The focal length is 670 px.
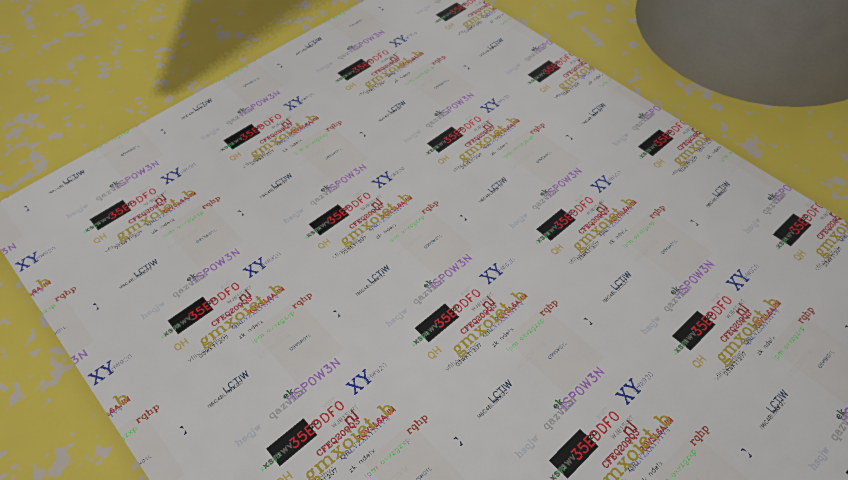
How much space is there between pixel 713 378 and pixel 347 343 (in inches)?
4.13

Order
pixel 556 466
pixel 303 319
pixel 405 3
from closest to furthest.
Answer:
pixel 556 466 < pixel 303 319 < pixel 405 3

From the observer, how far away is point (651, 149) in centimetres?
24.0

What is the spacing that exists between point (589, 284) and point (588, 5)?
0.145 m

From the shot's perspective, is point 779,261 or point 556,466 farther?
point 779,261

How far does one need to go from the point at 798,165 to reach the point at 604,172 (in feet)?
0.226

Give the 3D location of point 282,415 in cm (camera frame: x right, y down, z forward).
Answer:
(-3.9, 4.9, 18.7)

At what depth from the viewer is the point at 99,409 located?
7.57 inches

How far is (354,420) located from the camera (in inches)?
7.29

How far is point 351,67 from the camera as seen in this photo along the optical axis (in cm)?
27.1

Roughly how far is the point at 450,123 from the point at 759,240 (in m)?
0.113

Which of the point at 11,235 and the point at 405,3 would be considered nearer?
the point at 11,235

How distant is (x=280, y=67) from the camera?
0.893 feet

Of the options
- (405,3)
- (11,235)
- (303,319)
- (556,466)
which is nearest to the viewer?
(556,466)

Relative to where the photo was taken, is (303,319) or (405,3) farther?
(405,3)

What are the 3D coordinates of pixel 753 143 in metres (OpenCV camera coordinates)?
(0.119, -0.035, 0.243)

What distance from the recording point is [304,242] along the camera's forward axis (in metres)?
0.221

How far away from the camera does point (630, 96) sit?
10.07 inches

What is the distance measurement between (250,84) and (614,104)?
14.2 centimetres

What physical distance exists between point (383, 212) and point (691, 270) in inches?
3.96

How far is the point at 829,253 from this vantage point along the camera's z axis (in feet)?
0.695

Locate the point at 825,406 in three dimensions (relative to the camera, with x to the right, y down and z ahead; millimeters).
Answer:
(109, 45, 183)

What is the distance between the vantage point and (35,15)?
11.89 inches
